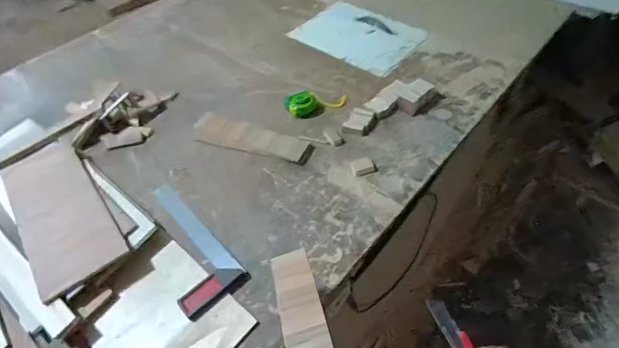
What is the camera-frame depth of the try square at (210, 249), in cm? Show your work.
Opposite edges: (155, 189), (237, 288)
Actual size across the view ≈ 25.6 cm
Apparent size = √((237 - 155)² + (288 - 189)²) = 129 px
Focal length ≈ 380 px
Distance from the camera = focal length · actual size / apparent size = 380 · 25.6 / 129 = 75.4 cm
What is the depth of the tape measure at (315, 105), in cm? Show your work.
Opposite edges: (289, 113), (346, 96)
Actual size across the view ≈ 15.4 cm
Apparent size = √((346 - 289)² + (113 - 96)²) = 59 px
Distance from the camera = focal length · actual size / apparent size = 380 · 15.4 / 59 = 99.2 cm
